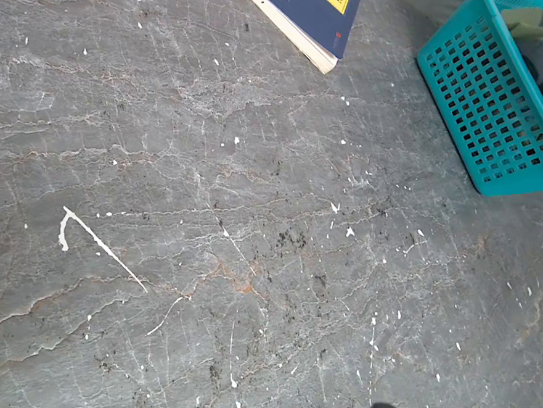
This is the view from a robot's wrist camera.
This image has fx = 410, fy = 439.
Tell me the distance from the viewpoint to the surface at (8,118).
21.8 cm
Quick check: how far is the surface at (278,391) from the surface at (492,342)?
29.7 cm
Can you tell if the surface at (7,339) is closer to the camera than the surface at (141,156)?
yes
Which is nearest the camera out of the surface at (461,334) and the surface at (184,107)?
the surface at (184,107)
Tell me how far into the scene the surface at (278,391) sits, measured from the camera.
29.0 cm
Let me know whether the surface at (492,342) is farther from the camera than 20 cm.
yes
